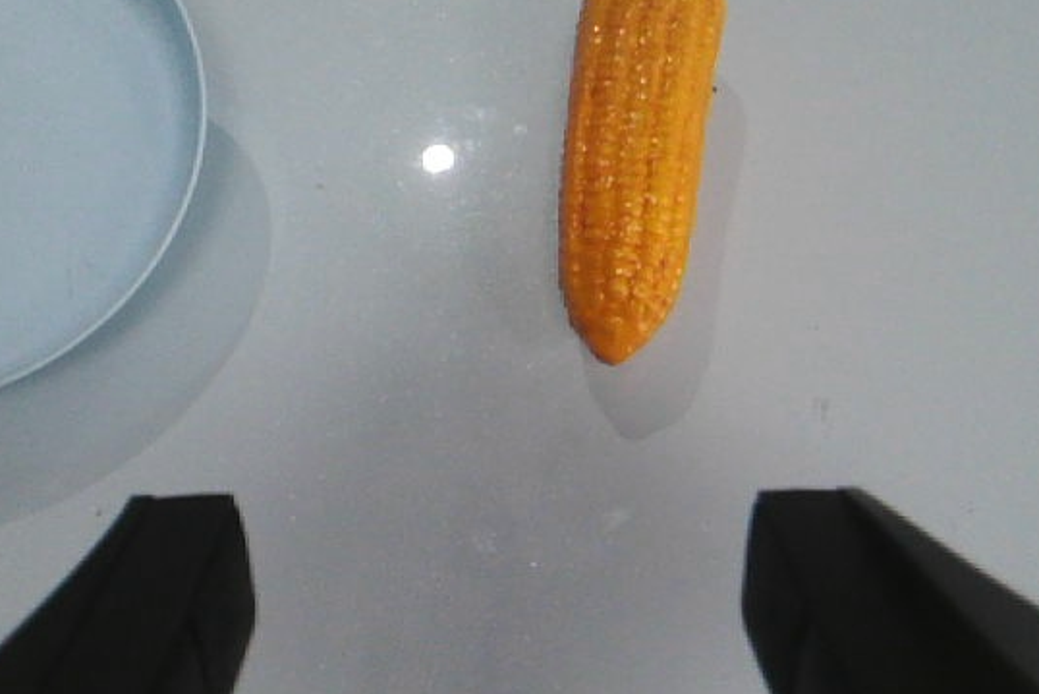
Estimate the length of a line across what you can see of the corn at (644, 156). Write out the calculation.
Real size ≈ 4.1 cm
Edge pixels: (564, 145), (700, 165)
Apparent size = √((700 − 564)² + (165 − 145)²) = 137 px
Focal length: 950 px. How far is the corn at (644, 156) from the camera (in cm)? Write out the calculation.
Distance from the camera = focal length × real size ÷ apparent size = 950 × 4.1 ÷ 137 = 28.4 cm
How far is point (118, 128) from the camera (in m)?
0.352
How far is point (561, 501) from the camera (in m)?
0.281
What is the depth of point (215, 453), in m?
0.300
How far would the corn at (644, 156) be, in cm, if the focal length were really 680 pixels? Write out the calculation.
Distance from the camera = focal length × real size ÷ apparent size = 680 × 4.1 ÷ 137 = 20.4 cm
